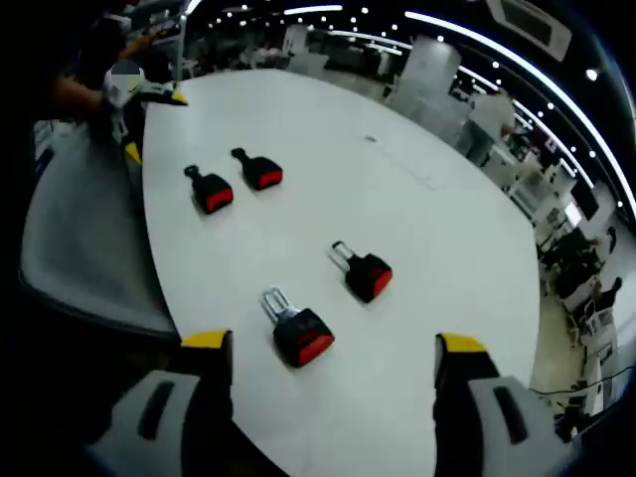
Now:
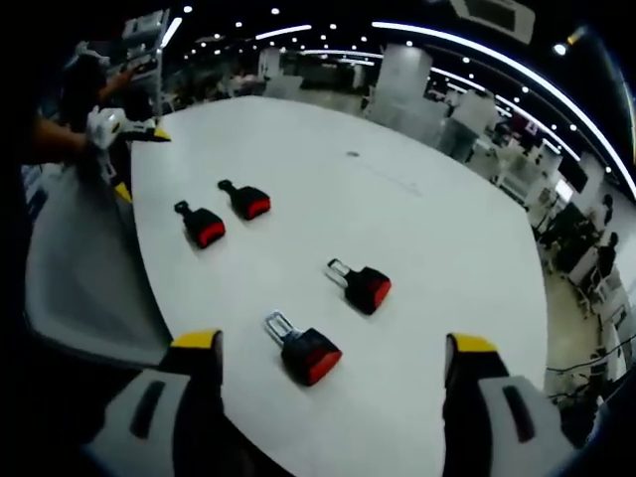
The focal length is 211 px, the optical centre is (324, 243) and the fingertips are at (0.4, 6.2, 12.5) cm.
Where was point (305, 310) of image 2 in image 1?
[304, 290]
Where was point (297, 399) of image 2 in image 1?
[286, 382]
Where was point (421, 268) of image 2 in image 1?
[423, 262]
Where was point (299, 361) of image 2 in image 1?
[291, 341]
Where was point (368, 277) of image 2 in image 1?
[370, 264]
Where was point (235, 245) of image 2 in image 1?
[241, 215]
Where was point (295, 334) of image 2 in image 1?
[291, 312]
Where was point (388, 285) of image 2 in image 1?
[389, 275]
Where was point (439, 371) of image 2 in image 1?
[429, 371]
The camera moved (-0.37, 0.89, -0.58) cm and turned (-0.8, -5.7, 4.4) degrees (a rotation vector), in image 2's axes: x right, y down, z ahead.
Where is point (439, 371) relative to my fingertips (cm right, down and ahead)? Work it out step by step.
Match in image 1: (429, 371)
Lens distortion: too large to triangulate
Depth ≈ 19.8 cm
Right of the camera ≈ 14.3 cm
Down from the camera ≈ 15.9 cm
From the fingertips = (right, down, depth) - fingertips = (14.3, 15.9, 19.8) - (0.4, 6.2, 12.5) = (13.9, 9.7, 7.3) cm
Between the fingers? no
